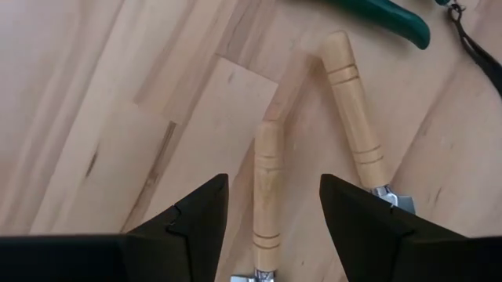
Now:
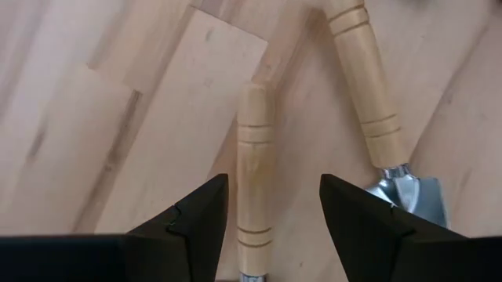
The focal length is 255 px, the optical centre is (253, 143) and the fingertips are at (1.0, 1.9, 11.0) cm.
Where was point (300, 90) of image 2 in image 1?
[304, 123]
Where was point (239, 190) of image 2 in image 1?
[255, 204]
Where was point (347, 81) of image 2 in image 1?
[342, 119]
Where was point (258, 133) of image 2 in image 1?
[271, 162]
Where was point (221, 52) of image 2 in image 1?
[240, 92]
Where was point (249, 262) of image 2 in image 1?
[262, 261]
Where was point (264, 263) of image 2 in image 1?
[274, 261]
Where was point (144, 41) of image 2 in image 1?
[178, 82]
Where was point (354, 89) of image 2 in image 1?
[347, 127]
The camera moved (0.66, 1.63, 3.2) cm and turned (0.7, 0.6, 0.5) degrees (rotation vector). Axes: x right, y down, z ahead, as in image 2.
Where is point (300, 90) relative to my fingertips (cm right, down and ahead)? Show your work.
Match in image 1: (304, 123)
Lens distortion: small
Without the rotation = (304, 123) rotated by (-0.7, -0.6, -0.5) degrees = (301, 126)
Shift in y = 126 - 90 = 36 px
Pixels from centre = 126 - 143 = -17 px
Depth = (focal length * move down - pixels from centre * move ahead) / shift = (255 * 1.63 - (-17) * 3.2) / 36 = (415.65 - (-54.4)) / 36 = 470.05 / 36 = 13.1 cm
Right of the camera = (x - centre x) * depth / focal length = (300 - 253) * 13.1 / 255 = 2.4 cm
Down from the camera = (y - centre y) * depth / focal length = (90 - 143) * 13.1 / 255 = -2.7 cm
From the fingertips = (right, down, depth) - fingertips = (2.4, -2.7, 13.1) - (1.0, 1.9, 11.0) = (1.4, -4.6, 2.1) cm
Between the fingers? no
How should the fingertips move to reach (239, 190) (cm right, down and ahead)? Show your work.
Match in image 1: (255, 204)
Lens distortion: small
Without the rotation = (255, 204) rotated by (-0.7, -0.6, -0.5) degrees = (253, 207)
Shift in y = 207 - 190 = 17 px
Pixels from centre = 207 - 143 = 64 px
Depth = (focal length * move down - pixels from centre * move ahead) / shift = (255 * 1.63 - 64 * 3.2) / 17 = (415.65 - 204.8) / 17 = 210.85 / 17 = 12.4 cm
Right of the camera = (x - centre x) * depth / focal length = (239 - 253) * 12.4 / 255 = -0.7 cm
Down from the camera = (y - centre y) * depth / focal length = (190 - 143) * 12.4 / 255 = 2.3 cm
From the fingertips = (right, down, depth) - fingertips = (-0.7, 2.3, 12.4) - (1.0, 1.9, 11.0) = (-1.7, 0.4, 1.4) cm
Between the fingers? maybe
